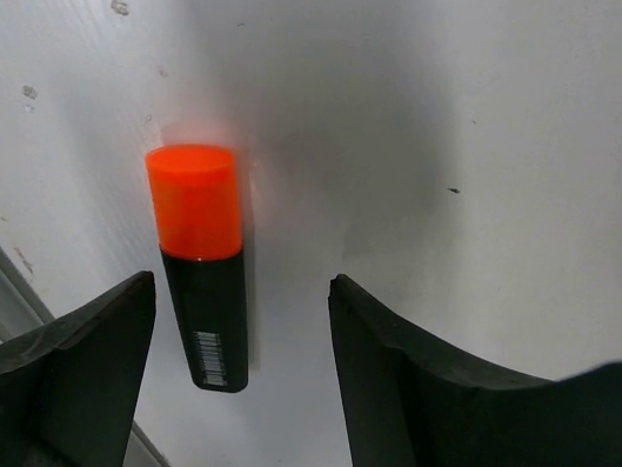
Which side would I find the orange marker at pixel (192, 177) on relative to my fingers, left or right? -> Left
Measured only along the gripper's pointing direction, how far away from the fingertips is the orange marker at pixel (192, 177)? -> Around 1.1 centimetres
